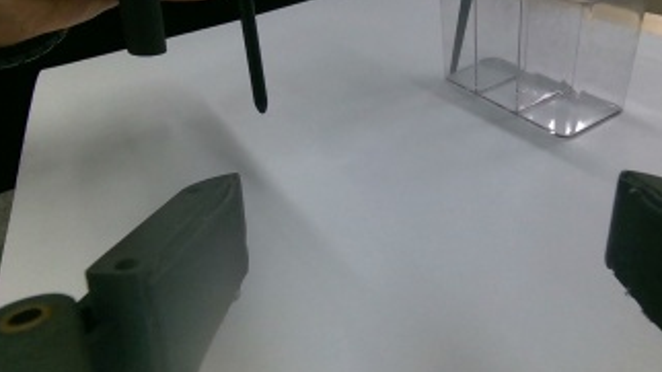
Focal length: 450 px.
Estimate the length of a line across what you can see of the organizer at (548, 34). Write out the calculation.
True size ≈ 12.7 cm
Edges: (443, 25), (636, 43)
Apparent size = √((636 − 443)² + (43 − 25)²) = 194 px
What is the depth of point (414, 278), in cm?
20.3
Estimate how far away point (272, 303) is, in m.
0.203
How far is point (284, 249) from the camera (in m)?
0.230
